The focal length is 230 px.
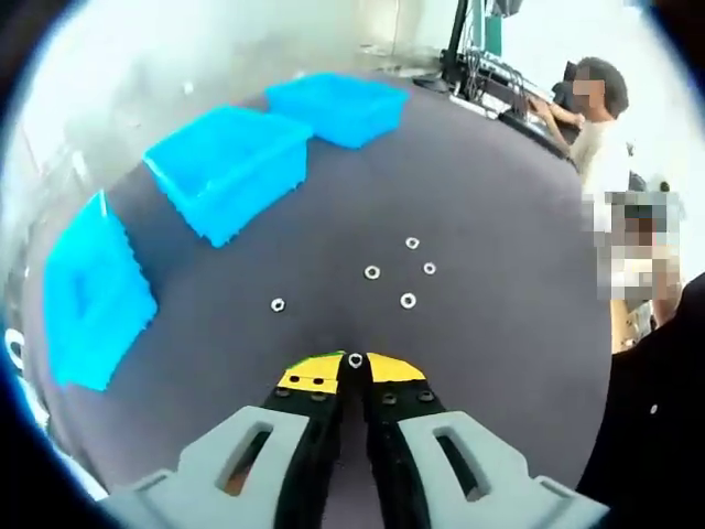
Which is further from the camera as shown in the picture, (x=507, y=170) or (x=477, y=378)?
(x=507, y=170)

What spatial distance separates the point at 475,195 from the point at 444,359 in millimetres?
175

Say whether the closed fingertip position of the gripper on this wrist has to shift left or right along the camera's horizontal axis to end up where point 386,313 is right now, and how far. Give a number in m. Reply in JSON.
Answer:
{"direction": "right", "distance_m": 0.019}

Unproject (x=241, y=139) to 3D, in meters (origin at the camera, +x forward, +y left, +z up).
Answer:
(0.214, 0.131, 0.129)

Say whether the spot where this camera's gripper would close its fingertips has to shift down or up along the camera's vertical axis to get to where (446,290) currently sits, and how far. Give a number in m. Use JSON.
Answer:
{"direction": "up", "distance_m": 0.026}

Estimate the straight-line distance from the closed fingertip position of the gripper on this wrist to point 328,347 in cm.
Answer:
1.6

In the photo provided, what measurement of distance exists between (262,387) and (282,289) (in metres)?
0.064

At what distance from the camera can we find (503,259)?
0.582ft

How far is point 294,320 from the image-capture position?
0.441 ft

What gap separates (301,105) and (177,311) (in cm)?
24.8

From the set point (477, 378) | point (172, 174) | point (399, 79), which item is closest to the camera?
point (477, 378)

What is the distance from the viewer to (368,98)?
11.07 inches

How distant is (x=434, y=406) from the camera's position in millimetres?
66

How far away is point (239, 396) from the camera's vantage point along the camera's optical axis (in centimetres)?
10.3

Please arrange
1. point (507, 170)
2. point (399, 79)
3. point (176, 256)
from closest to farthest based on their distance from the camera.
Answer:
1. point (176, 256)
2. point (507, 170)
3. point (399, 79)

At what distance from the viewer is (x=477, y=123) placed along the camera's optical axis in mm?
368

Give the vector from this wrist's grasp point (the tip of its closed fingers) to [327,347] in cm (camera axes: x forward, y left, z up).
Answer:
(0.3, 1.6, -0.3)

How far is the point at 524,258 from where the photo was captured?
0.594 ft

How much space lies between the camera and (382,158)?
0.788ft

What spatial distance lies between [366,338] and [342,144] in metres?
0.207

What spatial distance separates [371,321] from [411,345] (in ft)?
0.094

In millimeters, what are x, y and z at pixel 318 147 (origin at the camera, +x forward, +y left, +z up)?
(244, 46, 123)

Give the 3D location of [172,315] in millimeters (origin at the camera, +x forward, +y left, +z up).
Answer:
(121, 131, -42)

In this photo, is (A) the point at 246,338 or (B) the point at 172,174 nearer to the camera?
(A) the point at 246,338

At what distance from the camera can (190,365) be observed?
0.106 metres

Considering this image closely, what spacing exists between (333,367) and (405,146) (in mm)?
260

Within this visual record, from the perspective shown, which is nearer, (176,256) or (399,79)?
(176,256)
